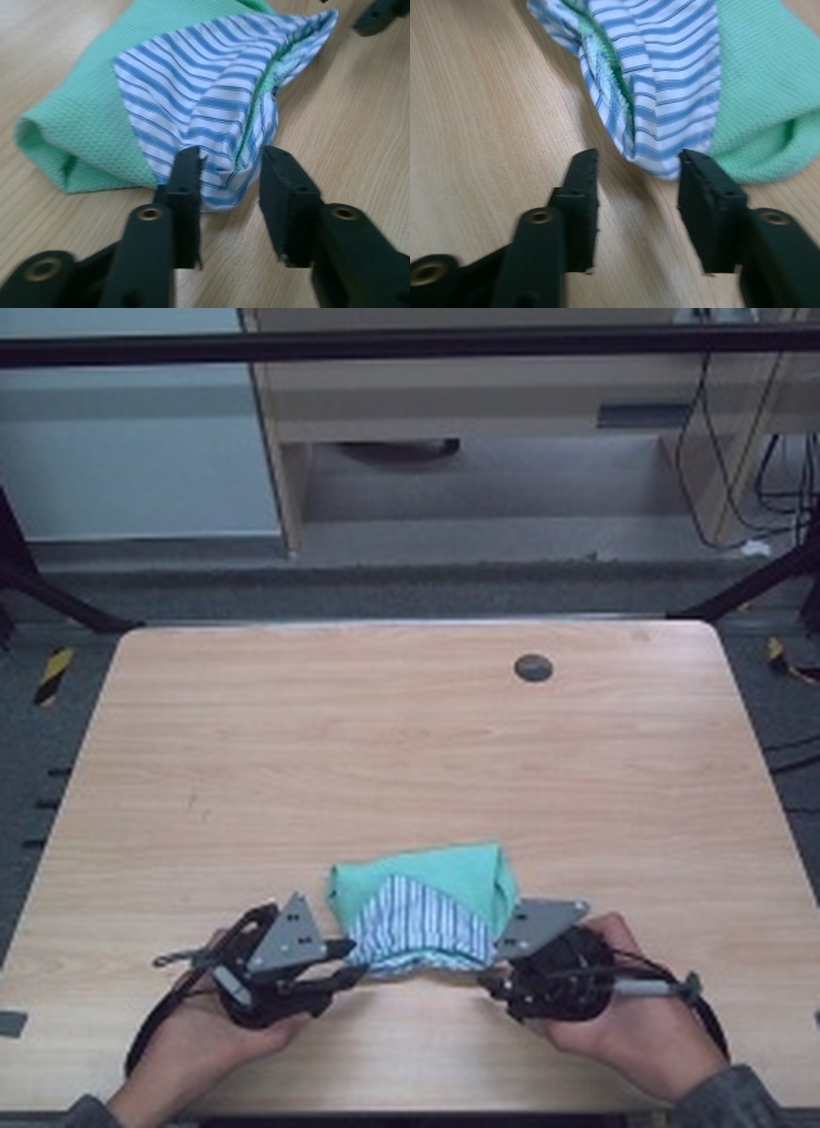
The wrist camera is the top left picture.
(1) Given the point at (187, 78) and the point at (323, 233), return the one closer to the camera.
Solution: point at (323, 233)
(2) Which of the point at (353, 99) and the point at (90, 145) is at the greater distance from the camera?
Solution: point at (353, 99)
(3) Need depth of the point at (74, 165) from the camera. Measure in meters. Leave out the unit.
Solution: 0.145
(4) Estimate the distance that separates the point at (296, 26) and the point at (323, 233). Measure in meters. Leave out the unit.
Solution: 0.140
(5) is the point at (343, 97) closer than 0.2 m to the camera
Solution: yes
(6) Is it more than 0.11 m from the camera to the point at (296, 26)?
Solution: yes
